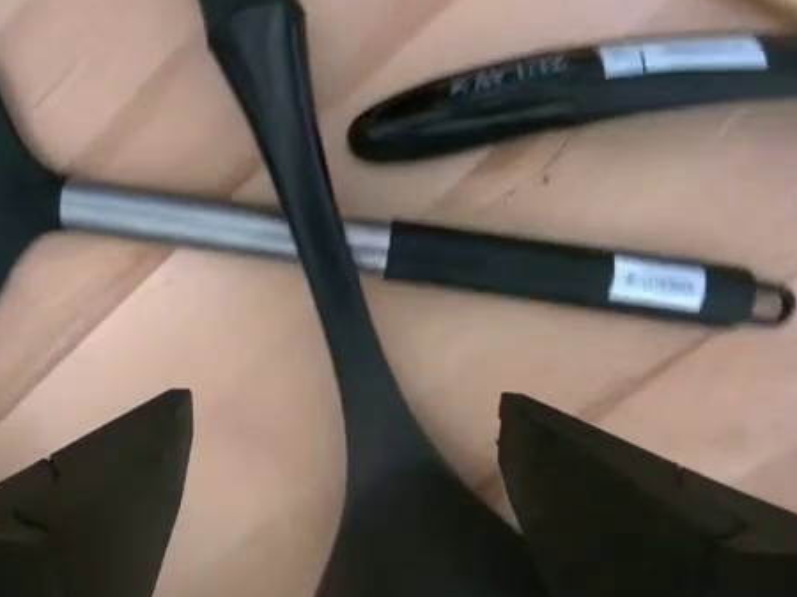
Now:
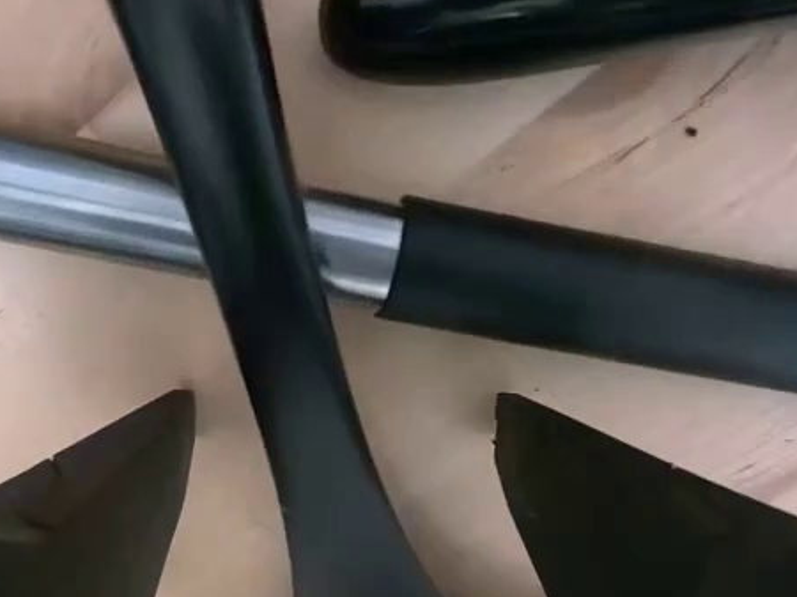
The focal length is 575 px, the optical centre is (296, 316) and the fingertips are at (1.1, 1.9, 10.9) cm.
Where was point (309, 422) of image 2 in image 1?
[355, 345]
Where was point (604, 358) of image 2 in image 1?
[504, 297]
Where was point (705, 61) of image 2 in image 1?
[548, 144]
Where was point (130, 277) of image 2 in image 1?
[255, 266]
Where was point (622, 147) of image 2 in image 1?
[510, 189]
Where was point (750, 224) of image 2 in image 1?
[583, 225]
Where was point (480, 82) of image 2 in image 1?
[430, 161]
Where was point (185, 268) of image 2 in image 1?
[283, 258]
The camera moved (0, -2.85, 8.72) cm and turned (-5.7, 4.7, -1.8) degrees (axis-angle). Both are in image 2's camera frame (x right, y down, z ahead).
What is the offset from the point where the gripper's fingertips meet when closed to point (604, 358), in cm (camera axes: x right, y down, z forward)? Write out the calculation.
Same point in image 1: (504, 297)
Lens distortion: small
With the camera's turn undone = (504, 297) rotated by (5.7, -4.7, 1.8) degrees = (455, 246)
Disparity in x = 455 - 604 = -149 px
Pixels from centre = 455 - 296 = 159 px
Depth = (focal length · move right - pixels from centre · move ahead) / disparity = (575 · 0 - 159 · 8.72) / (-149) = (0 - 1386.48) / (-149) = -1386.48 / (-149) = 9.3 cm
Right of the camera = (x - centre x) · depth / focal length = (604 - 296) · 9.3 / 575 = 5.0 cm
Down from the camera = (y - centre y) · depth / focal length = (358 - 316) · 9.3 / 575 = 0.7 cm
From the fingertips = (right, down, depth) - fingertips = (5.0, 0.7, 9.3) - (1.1, 1.9, 10.9) = (3.9, -1.2, -1.6) cm
Is that point where the fingertips would close? maybe
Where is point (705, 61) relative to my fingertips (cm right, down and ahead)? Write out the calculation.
Same point in image 1: (548, 144)
Lens distortion: small
With the camera's turn undone = (548, 144) rotated by (5.7, -4.7, 1.8) degrees = (507, 94)
Disparity in x = 507 - 705 = -198 px
Pixels from centre = 507 - 296 = 211 px
Depth = (focal length · move right - pixels from centre · move ahead) / disparity = (575 · 0 - 211 · 8.72) / (-198) = (0 - 1839.92) / (-198) = -1839.92 / (-198) = 9.3 cm
Right of the camera = (x - centre x) · depth / focal length = (705 - 296) · 9.3 / 575 = 6.6 cm
Down from the camera = (y - centre y) · depth / focal length = (61 - 316) · 9.3 / 575 = -4.1 cm
From the fingertips = (right, down, depth) - fingertips = (6.6, -4.1, 9.3) - (1.1, 1.9, 10.9) = (5.5, -6.0, -1.6) cm
Is that point where the fingertips would close? no
